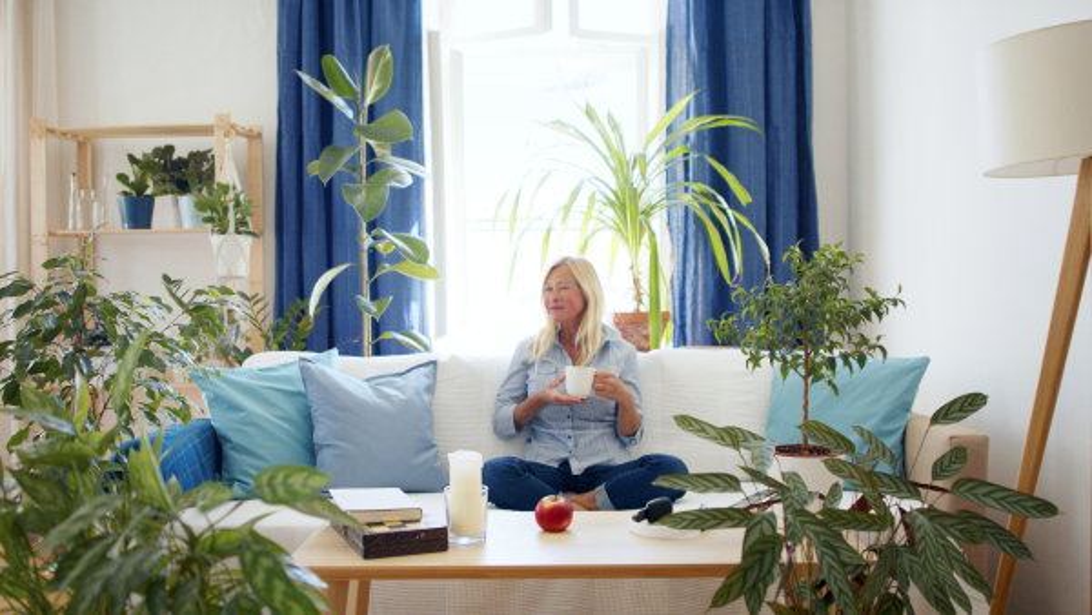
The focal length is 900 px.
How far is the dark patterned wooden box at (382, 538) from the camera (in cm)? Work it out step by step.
Edges: (335, 531), (448, 529)
Real span: about 19.5 cm
Apparent span = sqrt((448 - 335)^2 + (531 - 529)^2) = 113 px
Distance from the camera = focal length * real span / apparent span = 900 * 19.5 / 113 = 155.3 cm
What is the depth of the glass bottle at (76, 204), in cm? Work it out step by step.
Edges: (75, 172), (75, 230)
Real span: about 23.7 cm
Apparent span = 230 - 172 = 58 px
Distance from the camera = focal length * real span / apparent span = 900 * 23.7 / 58 = 367.8 cm
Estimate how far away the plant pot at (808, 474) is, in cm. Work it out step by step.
Edges: (811, 444), (812, 510)
Real span: about 12.0 cm
Apparent span = sqrt((812 - 811)^2 + (510 - 444)^2) = 66 px
Distance from the camera = focal length * real span / apparent span = 900 * 12.0 / 66 = 163.6 cm
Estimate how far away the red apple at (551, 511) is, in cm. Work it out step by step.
Edges: (534, 513), (573, 513)
Real span: about 7.4 cm
Apparent span = 573 - 534 = 39 px
Distance from the camera = focal length * real span / apparent span = 900 * 7.4 / 39 = 170.8 cm
